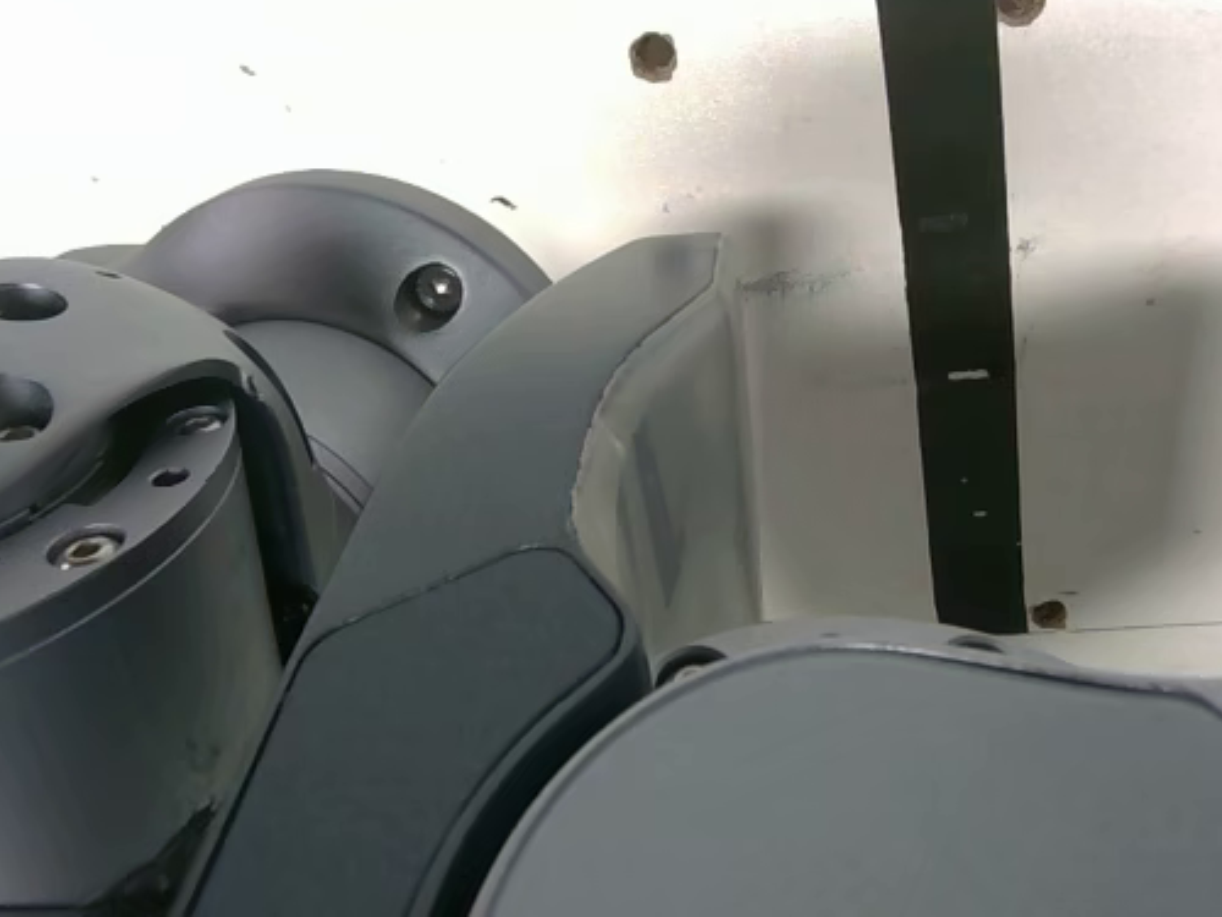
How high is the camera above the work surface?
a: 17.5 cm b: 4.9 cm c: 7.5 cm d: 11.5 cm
a
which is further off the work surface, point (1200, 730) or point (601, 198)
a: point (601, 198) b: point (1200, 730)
b
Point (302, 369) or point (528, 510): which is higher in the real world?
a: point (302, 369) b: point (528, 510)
b
